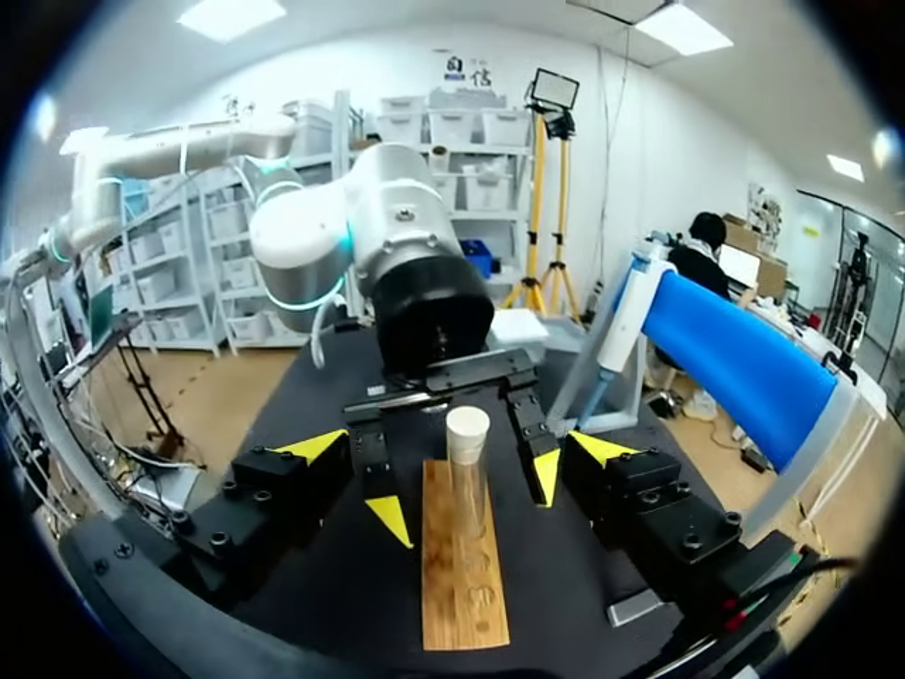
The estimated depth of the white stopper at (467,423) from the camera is 0.144 m.
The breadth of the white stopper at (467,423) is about 0.019 m.
